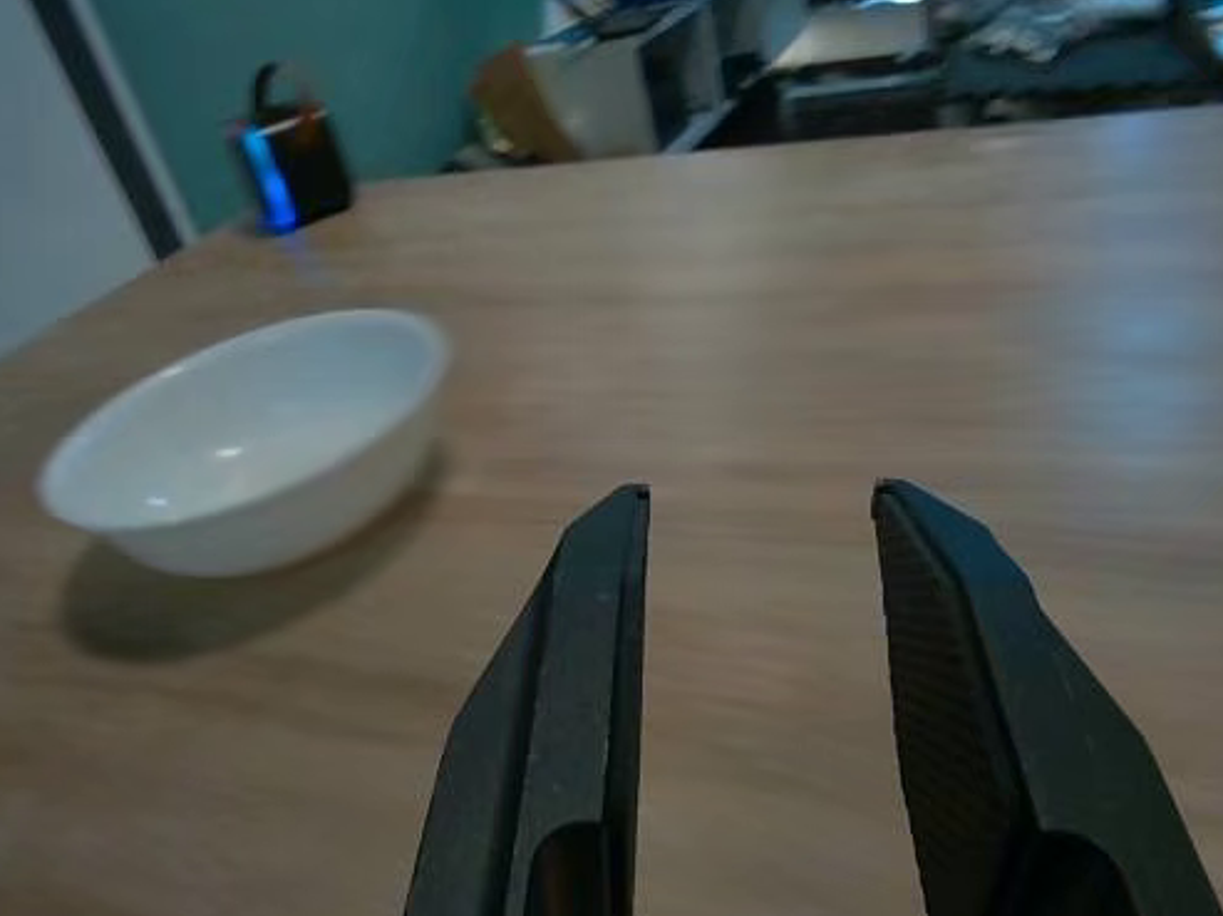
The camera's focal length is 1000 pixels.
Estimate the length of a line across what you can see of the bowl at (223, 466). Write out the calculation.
Real span: about 12.5 cm
Endpoints: (69, 528), (444, 378)
Span in pixels = sqrt((444 - 69)^2 + (528 - 378)^2) = 404 px
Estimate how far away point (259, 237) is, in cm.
73.4
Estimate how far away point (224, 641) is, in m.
0.31
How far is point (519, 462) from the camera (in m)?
0.36
